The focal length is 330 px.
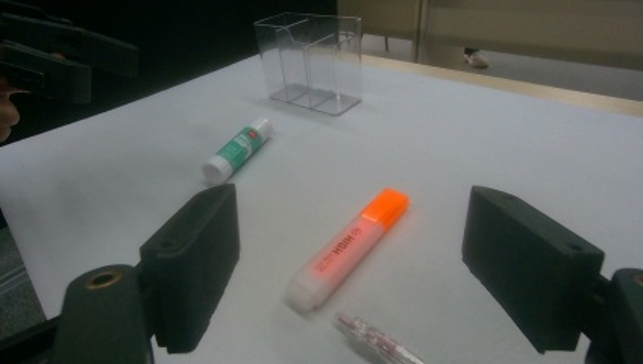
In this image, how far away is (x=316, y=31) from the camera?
0.426m

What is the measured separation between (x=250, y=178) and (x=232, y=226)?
236 millimetres

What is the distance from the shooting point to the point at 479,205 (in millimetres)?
93

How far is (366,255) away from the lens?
0.771 feet

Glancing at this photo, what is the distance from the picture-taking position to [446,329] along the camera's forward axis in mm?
188

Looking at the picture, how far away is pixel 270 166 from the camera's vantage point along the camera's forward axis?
335 millimetres

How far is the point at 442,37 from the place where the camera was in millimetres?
1557

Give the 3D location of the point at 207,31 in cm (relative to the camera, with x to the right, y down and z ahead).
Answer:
(-23.9, -31.7, 68.8)

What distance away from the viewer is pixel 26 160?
38.9 centimetres

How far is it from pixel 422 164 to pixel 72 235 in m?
0.318

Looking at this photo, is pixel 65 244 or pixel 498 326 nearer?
pixel 498 326

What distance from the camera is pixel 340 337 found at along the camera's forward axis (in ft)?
0.623

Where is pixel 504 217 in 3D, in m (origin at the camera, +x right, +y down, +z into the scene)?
(0.047, 0.009, 0.083)

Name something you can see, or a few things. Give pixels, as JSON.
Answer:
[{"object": "thin clear pen", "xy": [375, 342]}]

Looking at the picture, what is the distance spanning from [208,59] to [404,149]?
21.53 inches

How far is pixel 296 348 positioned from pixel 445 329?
8.6 cm

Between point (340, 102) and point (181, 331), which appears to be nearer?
point (181, 331)

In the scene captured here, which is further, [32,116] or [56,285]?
[32,116]
